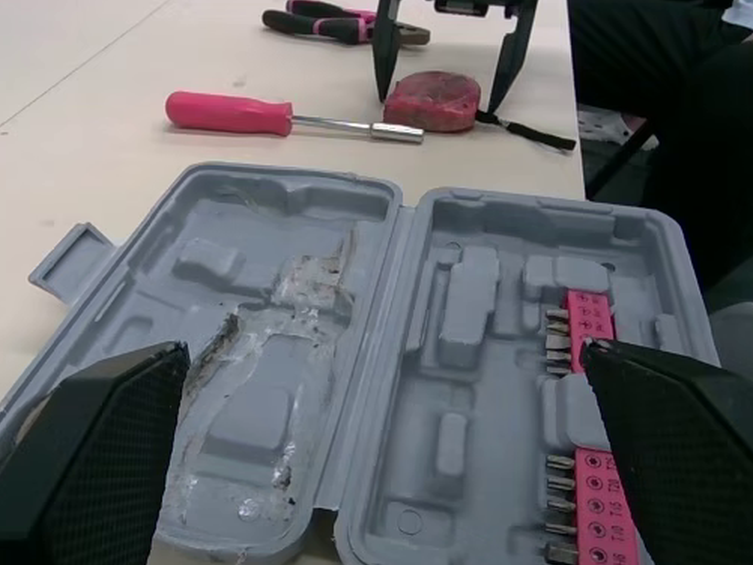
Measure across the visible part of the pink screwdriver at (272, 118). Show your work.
Physical span ≈ 17.2 cm
Opposite edges: (165, 108), (422, 133)
Span in the image = sqrt((422 - 165)^2 + (133 - 108)^2) = 258 px
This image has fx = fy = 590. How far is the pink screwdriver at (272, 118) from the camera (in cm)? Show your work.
Distance = focal length * physical span / span in the image = 590 * 17.2 / 258 = 39.3 cm
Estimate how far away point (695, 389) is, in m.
0.072
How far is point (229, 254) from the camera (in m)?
0.267
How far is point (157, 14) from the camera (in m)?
0.583
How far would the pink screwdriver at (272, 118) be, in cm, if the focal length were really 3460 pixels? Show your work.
Distance = focal length * physical span / span in the image = 3460 * 17.2 / 258 = 230.7 cm
